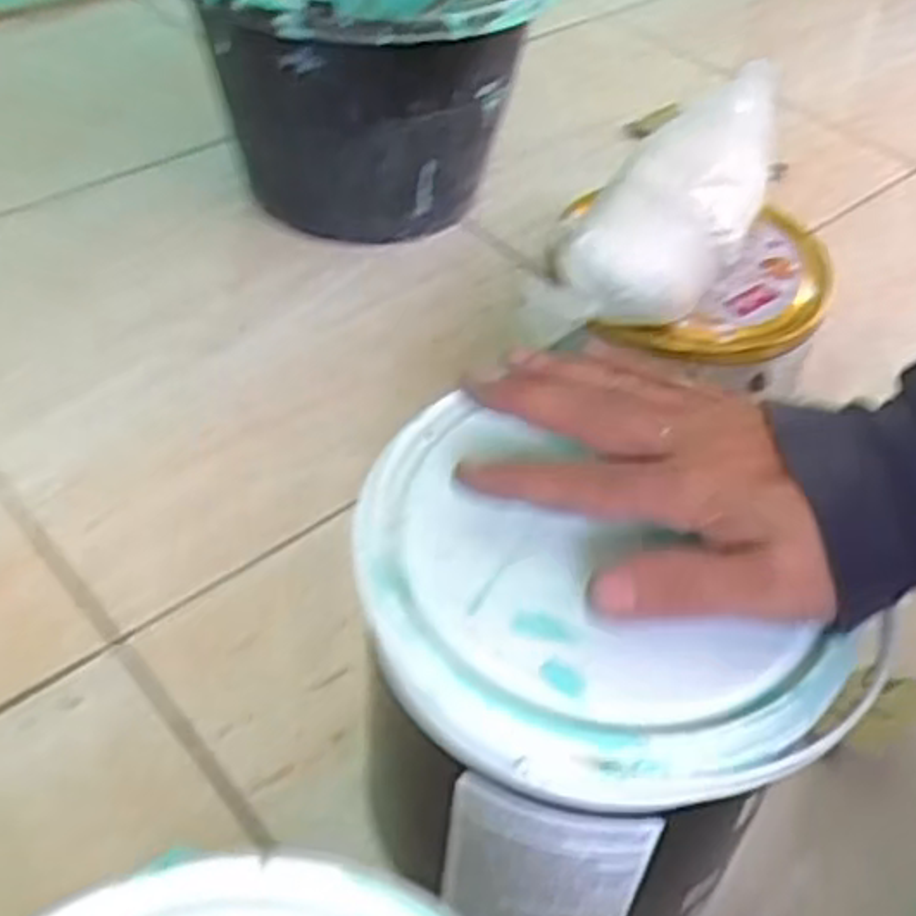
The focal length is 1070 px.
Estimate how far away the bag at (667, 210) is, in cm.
66.5
